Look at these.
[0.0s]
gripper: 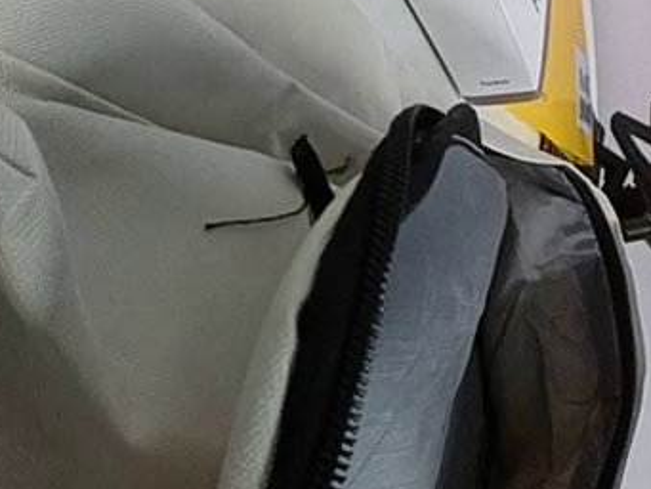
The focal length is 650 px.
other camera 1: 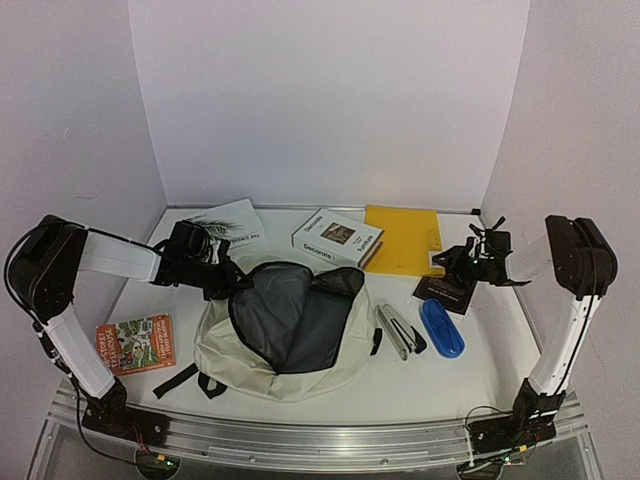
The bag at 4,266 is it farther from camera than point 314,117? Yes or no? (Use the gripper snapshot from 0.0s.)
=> No
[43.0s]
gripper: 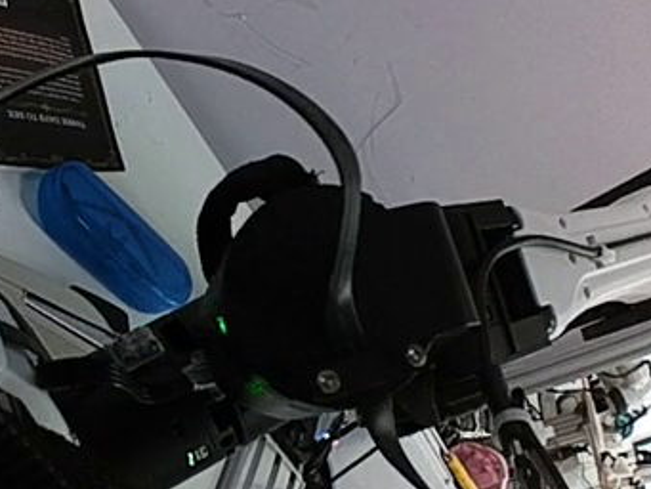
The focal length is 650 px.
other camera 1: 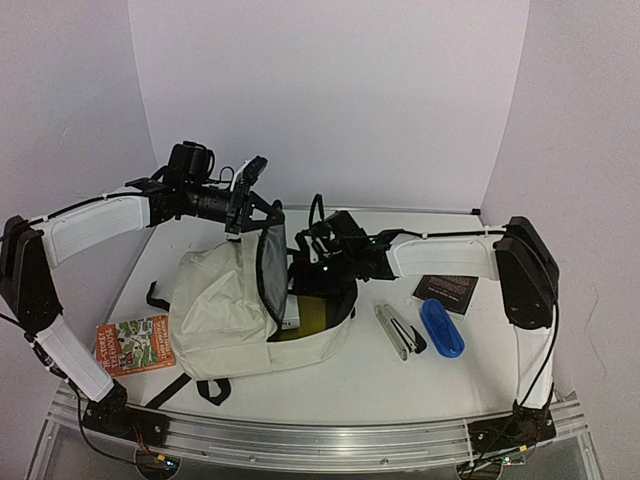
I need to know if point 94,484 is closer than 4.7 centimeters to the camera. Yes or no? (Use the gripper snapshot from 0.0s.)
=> No
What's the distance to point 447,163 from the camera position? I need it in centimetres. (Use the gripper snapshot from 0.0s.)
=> Roughly 14.8 centimeters
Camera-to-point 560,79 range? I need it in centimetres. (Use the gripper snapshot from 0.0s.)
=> Roughly 46.2 centimeters
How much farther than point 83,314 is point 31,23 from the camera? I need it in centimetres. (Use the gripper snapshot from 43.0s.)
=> Roughly 7.7 centimeters
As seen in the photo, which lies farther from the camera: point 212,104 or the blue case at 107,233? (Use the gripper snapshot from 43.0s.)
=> Point 212,104
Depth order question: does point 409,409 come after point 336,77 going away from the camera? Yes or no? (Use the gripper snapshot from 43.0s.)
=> No
